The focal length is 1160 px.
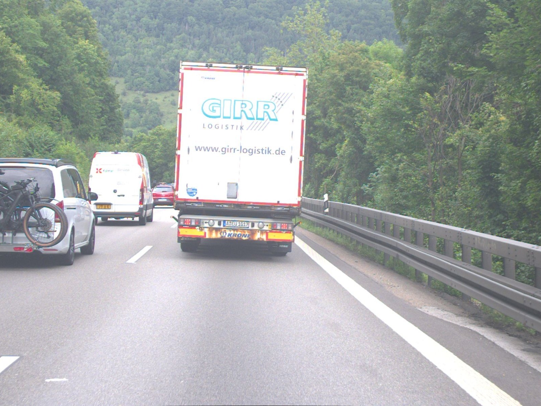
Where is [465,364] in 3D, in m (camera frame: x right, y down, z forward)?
(1.72, 1.41, 10.27)

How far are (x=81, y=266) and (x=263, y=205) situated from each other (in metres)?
3.86

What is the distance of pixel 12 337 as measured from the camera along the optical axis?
36.5 ft

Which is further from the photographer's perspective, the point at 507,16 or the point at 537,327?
the point at 507,16

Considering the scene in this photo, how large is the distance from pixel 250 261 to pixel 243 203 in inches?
49.9

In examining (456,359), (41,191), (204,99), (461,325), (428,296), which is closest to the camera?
(456,359)

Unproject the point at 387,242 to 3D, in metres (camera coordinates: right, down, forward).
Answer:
(2.32, 0.77, 23.02)

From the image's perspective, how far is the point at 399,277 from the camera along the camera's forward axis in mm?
20732

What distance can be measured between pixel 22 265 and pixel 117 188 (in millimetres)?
20621

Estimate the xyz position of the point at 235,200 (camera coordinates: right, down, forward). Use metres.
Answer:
(-0.68, -0.05, 22.39)

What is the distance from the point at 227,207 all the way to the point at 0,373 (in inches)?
528

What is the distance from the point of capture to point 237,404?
7925 millimetres

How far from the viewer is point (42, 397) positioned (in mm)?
8015

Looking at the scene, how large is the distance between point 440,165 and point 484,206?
8717mm

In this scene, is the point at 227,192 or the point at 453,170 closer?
the point at 227,192

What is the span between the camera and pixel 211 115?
73.1 ft

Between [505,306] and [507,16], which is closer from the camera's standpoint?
[505,306]

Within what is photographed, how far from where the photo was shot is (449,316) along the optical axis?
14.6 m

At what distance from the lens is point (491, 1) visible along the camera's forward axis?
28.8 m

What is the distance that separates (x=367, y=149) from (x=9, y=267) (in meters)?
51.9

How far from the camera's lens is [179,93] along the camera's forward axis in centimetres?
2218

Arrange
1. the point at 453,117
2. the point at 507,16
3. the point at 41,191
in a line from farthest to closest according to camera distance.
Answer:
the point at 453,117 > the point at 507,16 > the point at 41,191

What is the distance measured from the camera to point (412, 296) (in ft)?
56.5
